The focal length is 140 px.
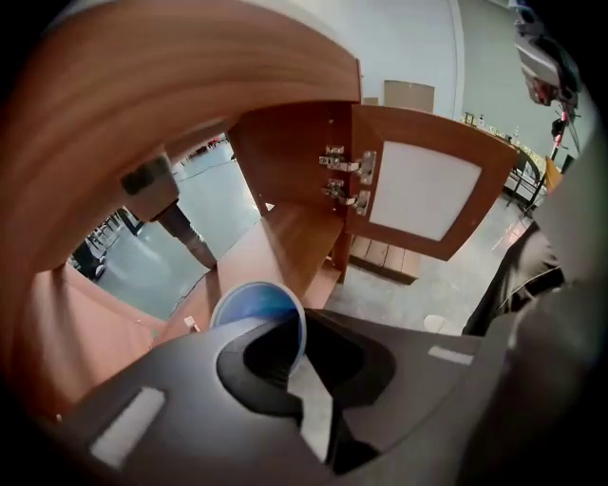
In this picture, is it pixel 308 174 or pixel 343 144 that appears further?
pixel 308 174

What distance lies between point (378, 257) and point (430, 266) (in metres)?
0.37

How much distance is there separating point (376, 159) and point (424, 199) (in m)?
0.12

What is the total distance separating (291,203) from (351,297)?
51.1cm

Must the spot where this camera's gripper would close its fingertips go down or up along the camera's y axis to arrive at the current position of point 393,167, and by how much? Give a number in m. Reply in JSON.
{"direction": "up", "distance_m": 0.177}

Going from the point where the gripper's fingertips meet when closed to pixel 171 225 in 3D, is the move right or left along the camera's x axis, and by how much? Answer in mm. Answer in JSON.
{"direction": "left", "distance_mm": 201}

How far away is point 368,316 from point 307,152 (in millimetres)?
667

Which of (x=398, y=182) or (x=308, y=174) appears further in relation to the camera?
(x=308, y=174)

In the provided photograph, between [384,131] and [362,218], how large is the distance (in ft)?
0.61

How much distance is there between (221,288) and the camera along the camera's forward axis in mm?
264

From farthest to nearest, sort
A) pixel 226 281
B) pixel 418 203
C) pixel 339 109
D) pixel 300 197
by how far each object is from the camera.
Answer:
pixel 300 197
pixel 226 281
pixel 418 203
pixel 339 109

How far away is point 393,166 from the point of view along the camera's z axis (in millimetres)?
202

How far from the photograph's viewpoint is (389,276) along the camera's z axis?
63.7 cm

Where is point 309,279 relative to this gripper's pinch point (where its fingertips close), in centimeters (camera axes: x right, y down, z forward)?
(0.6, 1.9, 14.7)

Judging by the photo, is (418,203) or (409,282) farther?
(409,282)

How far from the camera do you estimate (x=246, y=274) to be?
0.912 ft

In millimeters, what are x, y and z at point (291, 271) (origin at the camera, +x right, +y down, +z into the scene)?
(-20, 59, 272)

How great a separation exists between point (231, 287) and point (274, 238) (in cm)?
14.3

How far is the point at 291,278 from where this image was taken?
26.1cm

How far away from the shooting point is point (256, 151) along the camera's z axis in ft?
1.14

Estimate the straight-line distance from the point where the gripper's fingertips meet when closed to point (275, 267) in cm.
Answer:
18.2

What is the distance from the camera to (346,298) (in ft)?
2.07

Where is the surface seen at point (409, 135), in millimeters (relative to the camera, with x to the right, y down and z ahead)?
(161, -156, 153)

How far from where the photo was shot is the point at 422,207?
0.22 meters

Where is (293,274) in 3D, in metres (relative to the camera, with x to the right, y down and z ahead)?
(-0.016, 0.065, 0.267)

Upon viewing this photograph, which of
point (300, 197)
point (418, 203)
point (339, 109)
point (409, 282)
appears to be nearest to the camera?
point (339, 109)

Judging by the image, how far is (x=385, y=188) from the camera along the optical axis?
238 millimetres
